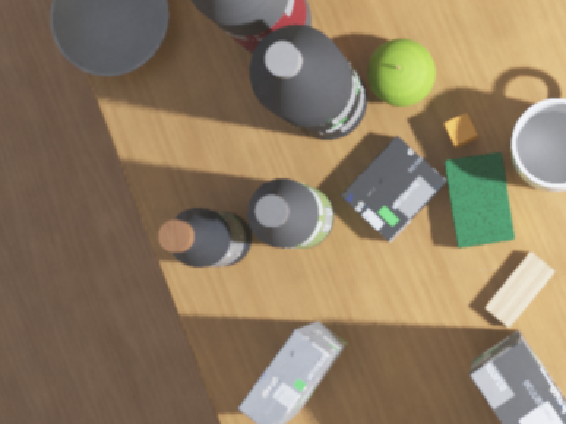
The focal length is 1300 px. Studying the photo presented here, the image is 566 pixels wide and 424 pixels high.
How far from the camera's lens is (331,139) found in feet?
4.657

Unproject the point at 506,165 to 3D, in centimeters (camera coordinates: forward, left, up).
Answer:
(139.4, -24.2, 5.0)

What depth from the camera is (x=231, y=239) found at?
1.328 metres

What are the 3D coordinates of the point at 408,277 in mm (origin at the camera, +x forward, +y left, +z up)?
(1408, -137, -71)

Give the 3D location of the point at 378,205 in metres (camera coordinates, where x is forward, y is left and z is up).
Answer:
(1.386, -0.102, 0.007)

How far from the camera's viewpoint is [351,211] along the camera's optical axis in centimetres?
142.0

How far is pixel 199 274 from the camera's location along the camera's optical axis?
1.445 m

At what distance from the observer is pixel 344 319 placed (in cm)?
141.7

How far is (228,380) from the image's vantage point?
1436 mm

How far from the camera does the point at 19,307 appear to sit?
7.001 feet

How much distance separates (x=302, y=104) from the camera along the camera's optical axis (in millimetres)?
1178

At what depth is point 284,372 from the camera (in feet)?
4.111
